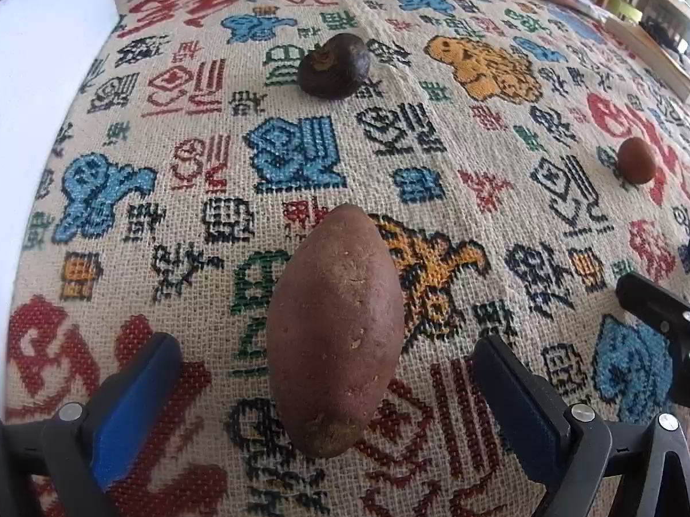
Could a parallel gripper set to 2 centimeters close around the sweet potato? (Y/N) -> N
